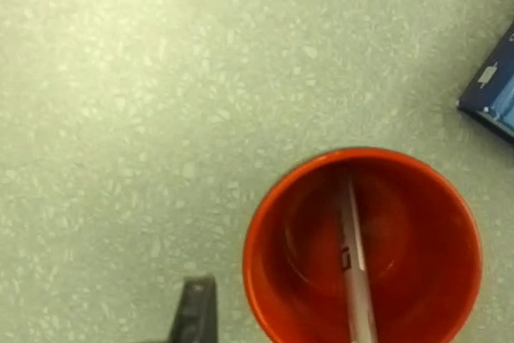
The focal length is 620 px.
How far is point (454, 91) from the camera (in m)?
0.301
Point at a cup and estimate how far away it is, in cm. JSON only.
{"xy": [418, 227], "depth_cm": 28.5}
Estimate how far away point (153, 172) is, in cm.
31.3
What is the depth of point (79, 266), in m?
0.323
